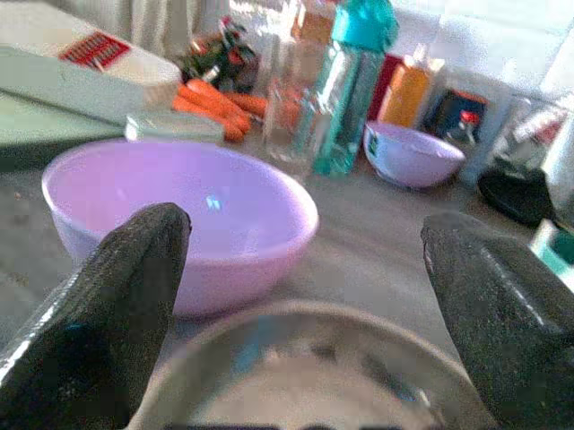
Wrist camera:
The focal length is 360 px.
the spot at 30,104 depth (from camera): 354mm.
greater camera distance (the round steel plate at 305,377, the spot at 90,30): The spot at 90,30.
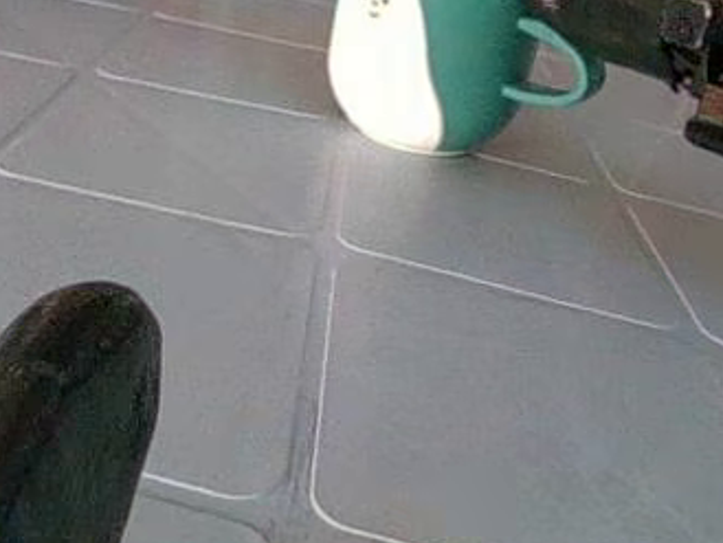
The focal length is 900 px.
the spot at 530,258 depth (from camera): 277mm.
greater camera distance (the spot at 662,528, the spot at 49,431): The spot at 662,528.
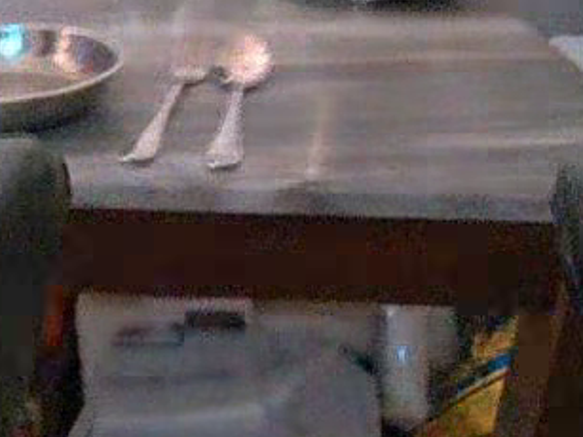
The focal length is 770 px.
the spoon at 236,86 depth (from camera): 500mm.
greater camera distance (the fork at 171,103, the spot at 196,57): The spot at 196,57.
